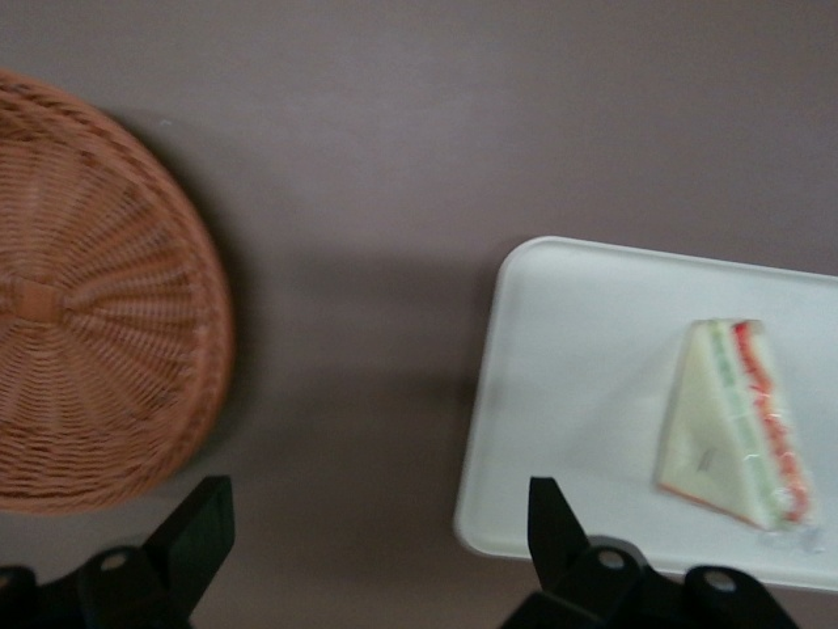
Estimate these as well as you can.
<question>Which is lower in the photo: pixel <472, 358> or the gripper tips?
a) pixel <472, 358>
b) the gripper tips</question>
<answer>b</answer>
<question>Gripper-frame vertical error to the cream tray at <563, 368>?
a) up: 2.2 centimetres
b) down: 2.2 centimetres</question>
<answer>b</answer>
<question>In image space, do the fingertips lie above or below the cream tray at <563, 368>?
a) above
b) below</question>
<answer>b</answer>
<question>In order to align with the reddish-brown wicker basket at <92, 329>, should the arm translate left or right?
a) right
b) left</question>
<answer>b</answer>
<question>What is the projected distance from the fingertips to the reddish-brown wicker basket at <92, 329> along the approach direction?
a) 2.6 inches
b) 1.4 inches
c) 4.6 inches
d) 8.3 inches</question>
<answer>d</answer>
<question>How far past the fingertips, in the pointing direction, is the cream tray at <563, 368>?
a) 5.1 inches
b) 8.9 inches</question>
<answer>b</answer>
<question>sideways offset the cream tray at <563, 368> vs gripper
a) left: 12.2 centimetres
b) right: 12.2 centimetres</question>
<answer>b</answer>
